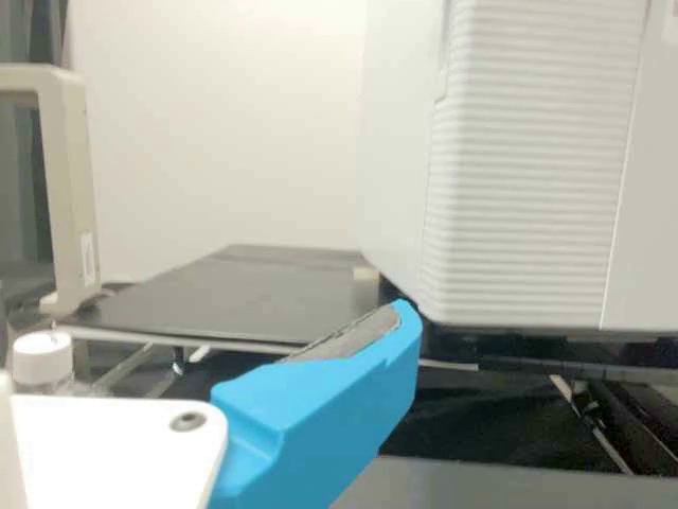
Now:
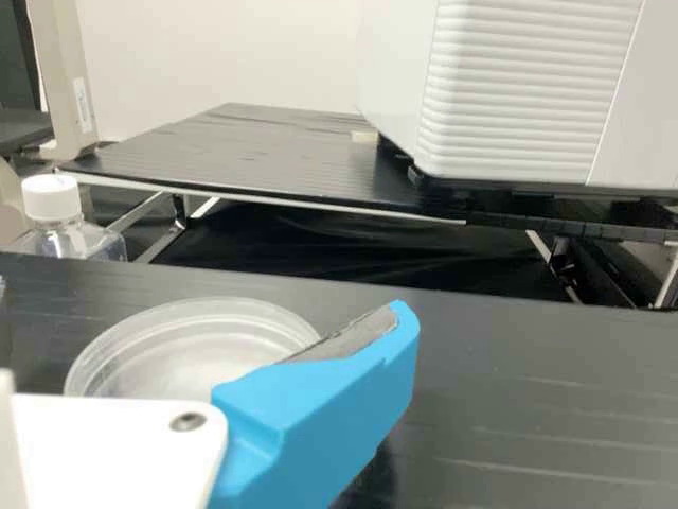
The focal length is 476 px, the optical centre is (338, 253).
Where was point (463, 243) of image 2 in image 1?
[475, 380]
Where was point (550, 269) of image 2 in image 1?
[573, 409]
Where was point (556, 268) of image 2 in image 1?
[579, 408]
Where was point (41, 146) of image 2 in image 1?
[42, 300]
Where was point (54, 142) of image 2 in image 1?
[55, 296]
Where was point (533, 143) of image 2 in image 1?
[538, 288]
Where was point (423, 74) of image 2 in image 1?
[420, 224]
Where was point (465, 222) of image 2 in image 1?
[477, 367]
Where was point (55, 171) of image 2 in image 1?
[52, 326]
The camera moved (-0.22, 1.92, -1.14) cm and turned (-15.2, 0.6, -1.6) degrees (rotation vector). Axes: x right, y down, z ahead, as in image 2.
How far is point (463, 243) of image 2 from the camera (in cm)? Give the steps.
Match in image 1: (475, 380)
Lens distortion: small
Without the rotation = (475, 380) rotated by (15.2, -0.6, 1.6) degrees = (463, 254)
Shift in y = 254 - 243 = 11 px
Pixels from centre = 254 - 253 = 1 px
Depth = (focal length * move down - pixels from centre * move ahead) / shift = (476 * 1.92 - 1 * (-1.14)) / 11 = (913.92 - (-1.14)) / 11 = 915.06 / 11 = 83.2 cm
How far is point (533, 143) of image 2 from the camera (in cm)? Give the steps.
Match in image 1: (538, 288)
Lens distortion: small
Without the rotation = (538, 288) rotated by (15.2, -0.6, 1.6) degrees = (536, 166)
Shift in y = 166 - 143 = 23 px
Pixels from centre = 166 - 253 = -87 px
Depth = (focal length * move down - pixels from centre * move ahead) / shift = (476 * 1.92 - (-87) * (-1.14)) / 23 = (913.92 - 99.18) / 23 = 814.74 / 23 = 35.4 cm
